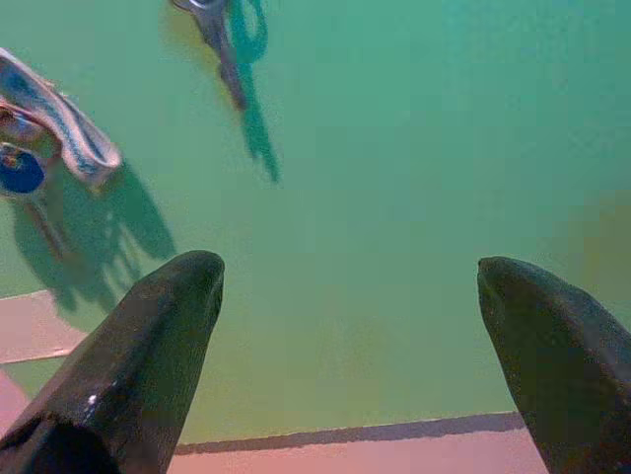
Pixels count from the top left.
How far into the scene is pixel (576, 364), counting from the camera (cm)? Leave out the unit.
6.6
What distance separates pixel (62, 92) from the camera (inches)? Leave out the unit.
6.2
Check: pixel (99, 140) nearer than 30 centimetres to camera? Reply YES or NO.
YES
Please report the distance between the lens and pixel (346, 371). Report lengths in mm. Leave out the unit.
245
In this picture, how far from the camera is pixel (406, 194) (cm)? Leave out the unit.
18.1
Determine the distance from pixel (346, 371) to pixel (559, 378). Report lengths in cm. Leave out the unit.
18.5
